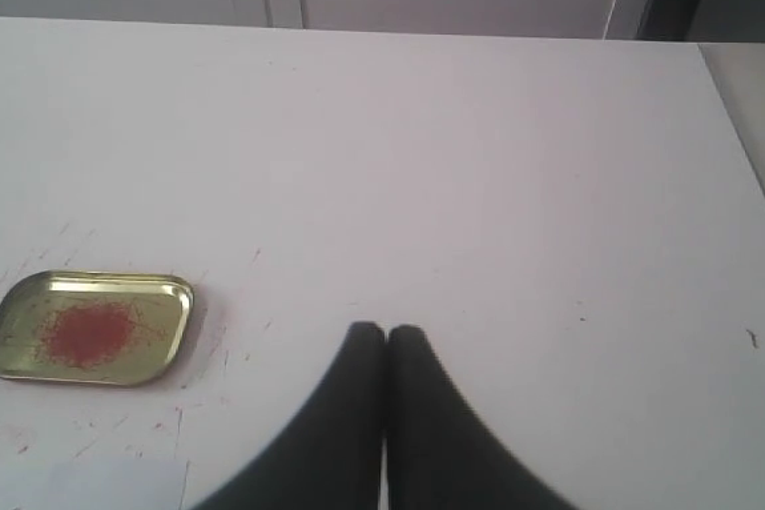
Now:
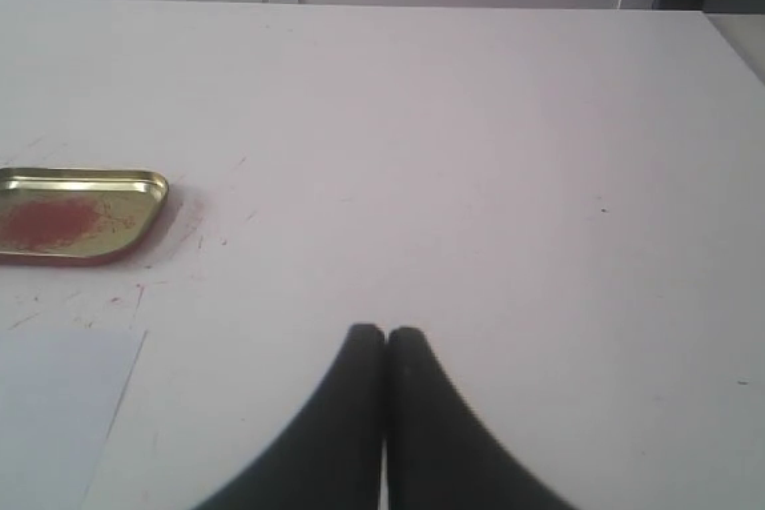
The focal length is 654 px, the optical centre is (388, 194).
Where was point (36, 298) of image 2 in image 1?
[91, 424]
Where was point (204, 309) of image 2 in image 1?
[235, 436]
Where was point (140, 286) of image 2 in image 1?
[178, 410]
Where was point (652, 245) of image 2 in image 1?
[622, 363]
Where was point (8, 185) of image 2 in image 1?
[49, 287]
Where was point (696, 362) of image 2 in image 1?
[648, 498]
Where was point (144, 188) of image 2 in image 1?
[172, 291]
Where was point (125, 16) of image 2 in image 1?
[128, 47]
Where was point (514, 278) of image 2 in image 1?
[500, 402]
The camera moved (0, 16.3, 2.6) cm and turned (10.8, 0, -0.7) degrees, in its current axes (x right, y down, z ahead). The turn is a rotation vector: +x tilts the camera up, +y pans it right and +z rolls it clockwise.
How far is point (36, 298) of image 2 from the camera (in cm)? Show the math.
Match in image 1: (91, 424)
Lens distortion: small
With the camera's turn undone = (91, 424) rotated by (-10.8, 0, 0.7) degrees = (60, 570)
Disparity in y = 570 - 298 = 272 px
Pixels from centre = 570 - 194 = 376 px
Depth = (focal length · move down - pixels from centre · move ahead) / disparity = (654 · 16.3 - 376 · 2.6) / 272 = (10660.2 - 977.6) / 272 = 9682.6 / 272 = 35.6 cm
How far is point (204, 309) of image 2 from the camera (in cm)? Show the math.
Match in image 1: (235, 436)
Lens distortion: small
With the camera's turn undone = (235, 436) rotated by (-10.8, 0, 0.7) degrees = (216, 586)
Disparity in y = 586 - 309 = 277 px
Pixels from centre = 586 - 194 = 392 px
Depth = (focal length · move down - pixels from centre · move ahead) / disparity = (654 · 16.3 - 392 · 2.6) / 277 = (10660.2 - 1019.2) / 277 = 9641 / 277 = 34.8 cm
